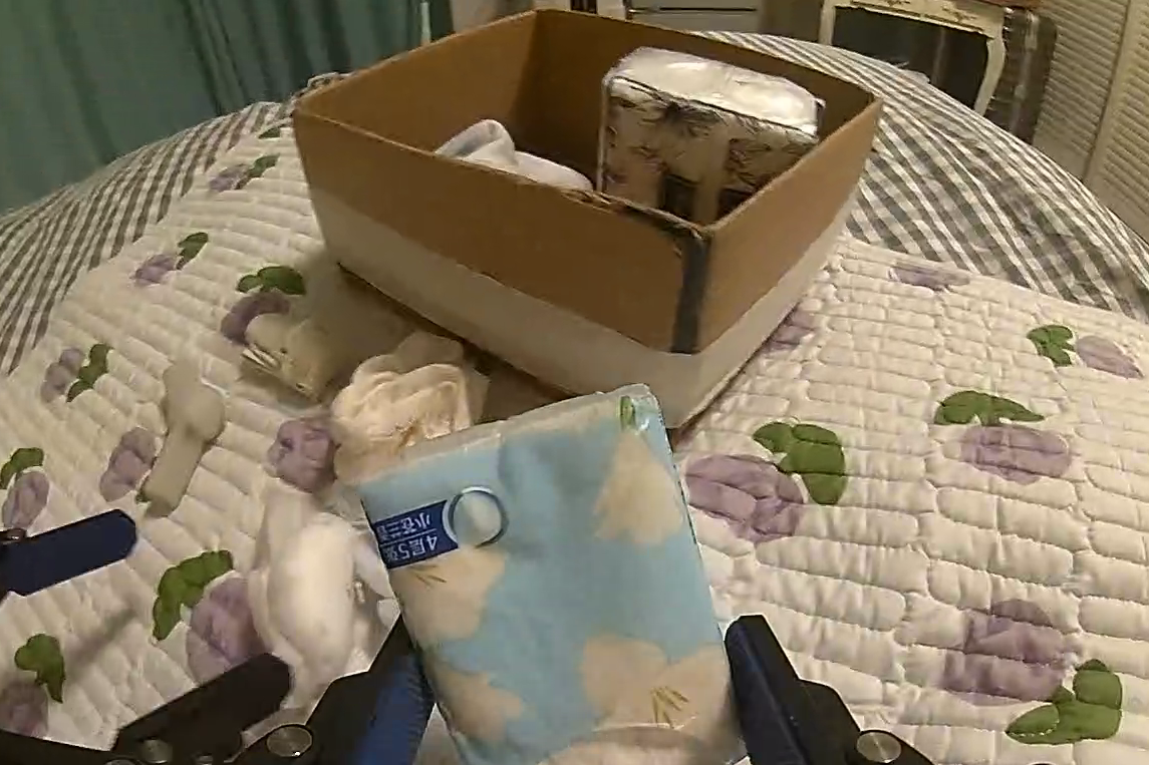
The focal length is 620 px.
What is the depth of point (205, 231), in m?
0.357
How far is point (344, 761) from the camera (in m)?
0.070
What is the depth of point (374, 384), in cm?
21.4
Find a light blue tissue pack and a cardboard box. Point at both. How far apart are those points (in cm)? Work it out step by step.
Light blue tissue pack: at (555, 603), depth ≈ 9.8 cm
Cardboard box: at (484, 220), depth ≈ 19.7 cm
Gap across the image ≈ 10.9 cm
Depth gap = 19.7 − 9.8 = 9.9 cm
Distance = √(gap across the image² + depth gap²) = √(10.9² + 9.9²) = 14.7 cm
